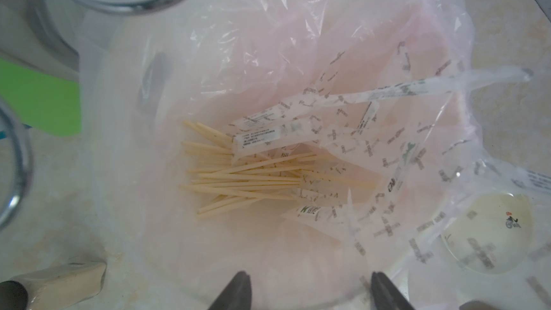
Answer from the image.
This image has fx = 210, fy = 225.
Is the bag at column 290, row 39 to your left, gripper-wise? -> yep
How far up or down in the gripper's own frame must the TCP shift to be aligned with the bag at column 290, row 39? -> It's 0.091 meters up in the gripper's frame.
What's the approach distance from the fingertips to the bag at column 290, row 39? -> 0.133 meters or so.
